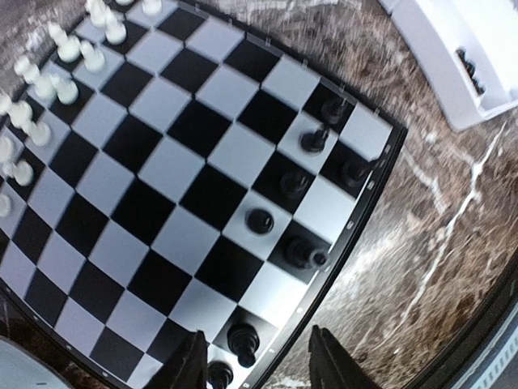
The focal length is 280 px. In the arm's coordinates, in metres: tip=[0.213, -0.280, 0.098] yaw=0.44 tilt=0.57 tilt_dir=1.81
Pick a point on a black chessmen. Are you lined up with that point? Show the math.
Black chessmen: at (317, 257)
Going straight down, the gripper lands at: (244, 300)
Offset right in the picture ≈ 0.034 m
Offset up in the picture ≈ 0.028 m
Picture right, in the arm's axes = (cos(yaw), sin(yaw)) = (cos(0.44), sin(0.44)) = (0.905, 0.426)
Picture up, in the arm's axes = (-sin(yaw), cos(yaw)) = (-0.426, 0.905)
Move = offset right * picture right + offset up * picture up = 0.034 * (0.905, 0.426) + 0.028 * (-0.426, 0.905) = (0.019, 0.040) m
Target = tip + move = (0.213, -0.280) + (0.019, 0.040) = (0.232, -0.240) m
Distance to move = sqrt(0.019^2 + 0.040^2) = 0.044 m
Lined up (within 0.02 m)? 0.044 >= 0.02, so no
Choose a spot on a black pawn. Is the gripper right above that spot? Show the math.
Black pawn: at (241, 335)
Going straight down, the gripper lands at: (244, 300)
Offset right in the picture ≈ -0.002 m
Offset up in the picture ≈ -0.023 m
Picture right, in the arm's axes = (cos(yaw), sin(yaw)) = (cos(0.44), sin(0.44)) = (0.905, 0.426)
Picture up, in the arm's axes = (-sin(yaw), cos(yaw)) = (-0.426, 0.905)
Move = offset right * picture right + offset up * picture up = -0.002 * (0.905, 0.426) + (-0.023) * (-0.426, 0.905) = (0.008, -0.022) m
Target = tip + move = (0.213, -0.280) + (0.008, -0.022) = (0.221, -0.302) m
Distance to move = sqrt(0.008^2 + (-0.022)^2) = 0.023 m
Lined up (within 0.02 m)? 0.023 >= 0.02, so no
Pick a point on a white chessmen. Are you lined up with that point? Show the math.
White chessmen: at (94, 57)
Going straight down, the gripper lands at: (244, 300)
Offset right in the picture ≈ -0.109 m
Offset up in the picture ≈ 0.166 m
Picture right, in the arm's axes = (cos(yaw), sin(yaw)) = (cos(0.44), sin(0.44)) = (0.905, 0.426)
Picture up, in the arm's axes = (-sin(yaw), cos(yaw)) = (-0.426, 0.905)
Move = offset right * picture right + offset up * picture up = -0.109 * (0.905, 0.426) + 0.166 * (-0.426, 0.905) = (-0.169, 0.104) m
Target = tip + move = (0.213, -0.280) + (-0.169, 0.104) = (0.044, -0.176) m
Distance to move = sqrt((-0.169)^2 + 0.104^2) = 0.198 m
Lined up (within 0.02 m)? 0.198 >= 0.02, so no
